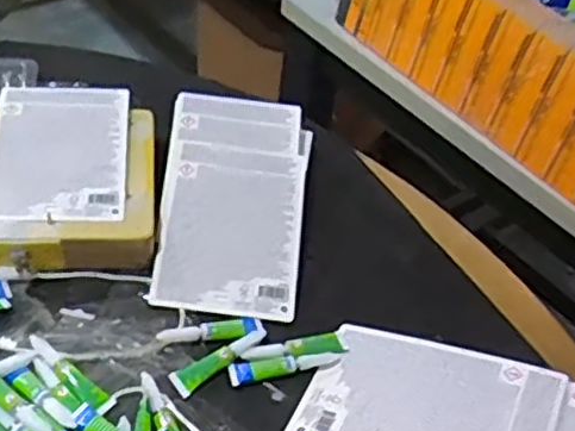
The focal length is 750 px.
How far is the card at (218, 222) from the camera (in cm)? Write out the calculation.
Opposite edges: (247, 99), (220, 314)
Physical size ≈ 18.7 cm
Size in the image = sqrt((247 - 220)^2 + (314 - 99)^2) = 217 px
Distance = focal length * physical size / size in the image = 750 * 18.7 / 217 = 64.6 cm
